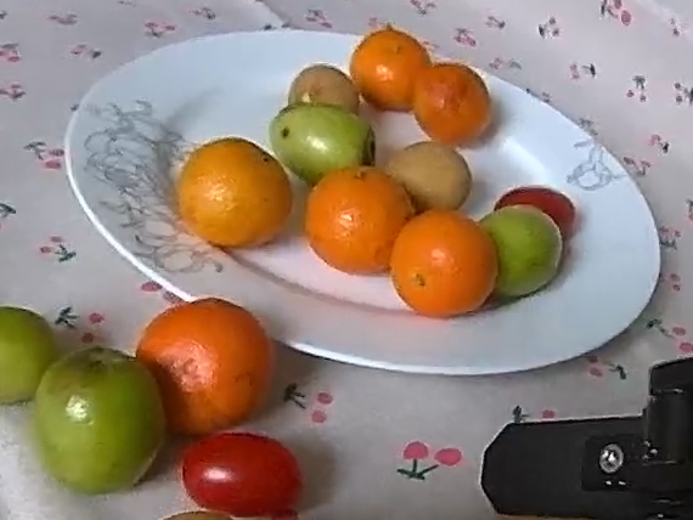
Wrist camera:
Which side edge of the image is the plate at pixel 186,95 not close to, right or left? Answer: right
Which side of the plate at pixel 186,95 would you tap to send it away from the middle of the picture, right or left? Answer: right
